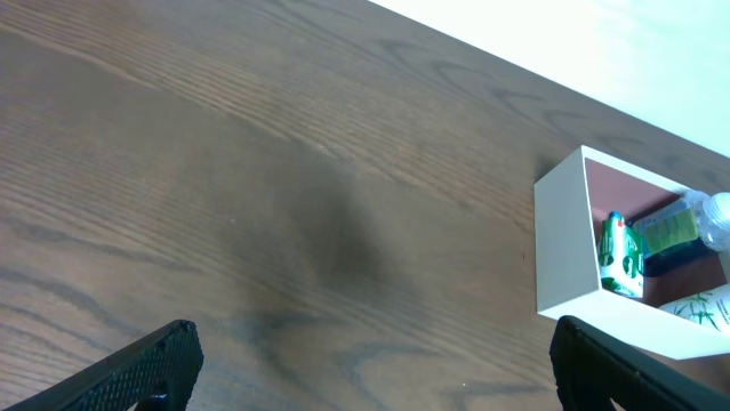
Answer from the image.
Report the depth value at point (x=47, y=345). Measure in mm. 287 millimeters
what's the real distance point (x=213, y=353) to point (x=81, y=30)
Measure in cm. 41.2 centimeters
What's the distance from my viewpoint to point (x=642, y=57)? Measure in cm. 58.0 centimeters
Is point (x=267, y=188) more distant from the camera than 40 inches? Nope
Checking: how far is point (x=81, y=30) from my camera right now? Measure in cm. 43.9 centimeters
